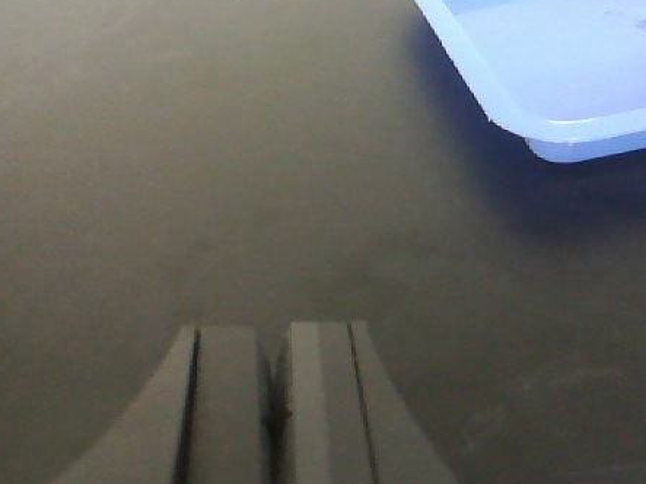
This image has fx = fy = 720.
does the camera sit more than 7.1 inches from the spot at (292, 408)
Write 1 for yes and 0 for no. 0
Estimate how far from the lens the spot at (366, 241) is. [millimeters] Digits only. 314
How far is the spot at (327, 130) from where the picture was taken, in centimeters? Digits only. 38.2
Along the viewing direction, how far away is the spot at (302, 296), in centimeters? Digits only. 29.6
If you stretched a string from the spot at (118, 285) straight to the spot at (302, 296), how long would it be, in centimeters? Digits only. 8.5
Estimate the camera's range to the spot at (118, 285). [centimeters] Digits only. 31.7
